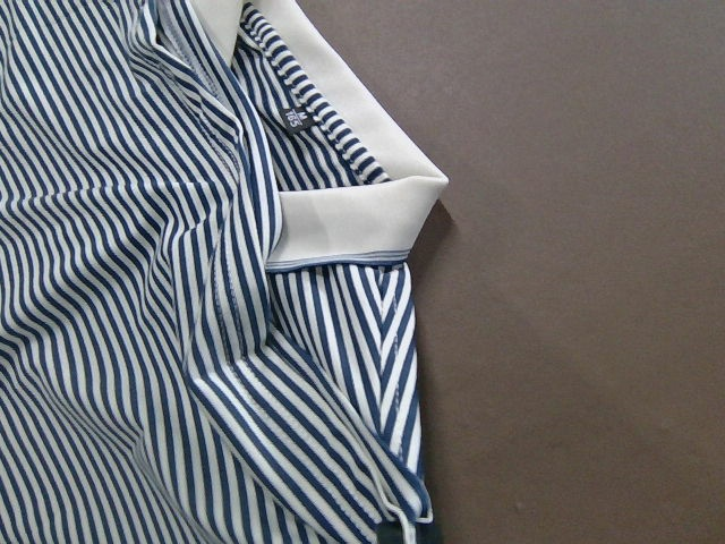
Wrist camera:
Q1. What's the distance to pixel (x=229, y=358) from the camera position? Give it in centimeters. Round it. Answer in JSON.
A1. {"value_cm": 22}

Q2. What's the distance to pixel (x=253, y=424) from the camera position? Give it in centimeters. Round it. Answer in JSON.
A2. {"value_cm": 21}

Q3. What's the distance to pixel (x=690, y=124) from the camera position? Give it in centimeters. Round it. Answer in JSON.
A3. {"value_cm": 23}

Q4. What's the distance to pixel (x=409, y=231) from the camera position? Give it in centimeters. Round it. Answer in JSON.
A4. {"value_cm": 23}

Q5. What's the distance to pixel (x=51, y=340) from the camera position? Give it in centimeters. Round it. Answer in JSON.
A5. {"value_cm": 26}

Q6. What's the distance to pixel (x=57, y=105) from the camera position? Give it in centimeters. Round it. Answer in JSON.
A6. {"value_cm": 29}

